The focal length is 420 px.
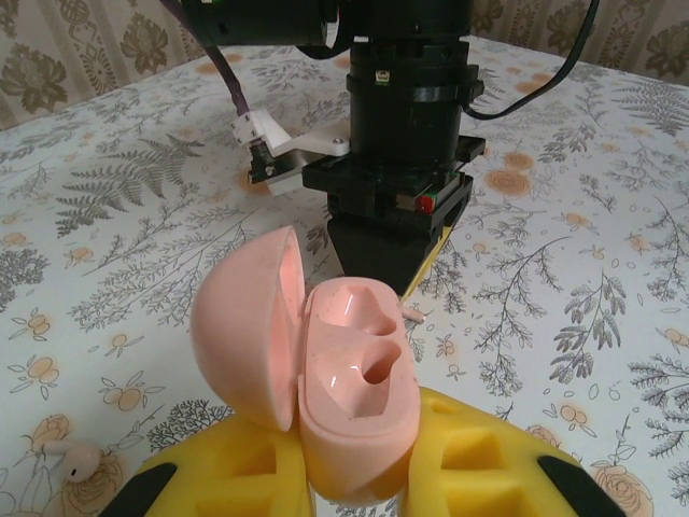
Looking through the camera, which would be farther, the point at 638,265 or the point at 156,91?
the point at 156,91

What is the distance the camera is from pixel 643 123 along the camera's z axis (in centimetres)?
46.1

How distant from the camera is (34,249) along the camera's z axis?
1.010 feet

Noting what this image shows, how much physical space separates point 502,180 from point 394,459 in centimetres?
35.7

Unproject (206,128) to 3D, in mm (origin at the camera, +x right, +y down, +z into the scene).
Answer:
(-148, -136, 437)

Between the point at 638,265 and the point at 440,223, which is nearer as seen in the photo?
the point at 440,223

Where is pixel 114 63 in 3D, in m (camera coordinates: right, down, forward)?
(-0.294, -0.247, 0.522)

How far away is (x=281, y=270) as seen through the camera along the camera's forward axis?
0.080 m

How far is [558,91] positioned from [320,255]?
0.404m

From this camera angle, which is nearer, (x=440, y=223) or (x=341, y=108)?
(x=440, y=223)

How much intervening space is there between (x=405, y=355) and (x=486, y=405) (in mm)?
177

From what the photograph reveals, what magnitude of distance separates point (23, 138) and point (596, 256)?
0.538 metres

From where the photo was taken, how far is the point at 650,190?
0.373 metres

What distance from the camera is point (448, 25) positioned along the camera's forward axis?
0.176 meters

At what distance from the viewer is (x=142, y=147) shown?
409 mm

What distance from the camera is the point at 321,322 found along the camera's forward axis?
0.086m

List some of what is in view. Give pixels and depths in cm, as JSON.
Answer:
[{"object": "salmon-pink charging case", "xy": [350, 388], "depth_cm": 7.5}]

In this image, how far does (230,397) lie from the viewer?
0.208ft
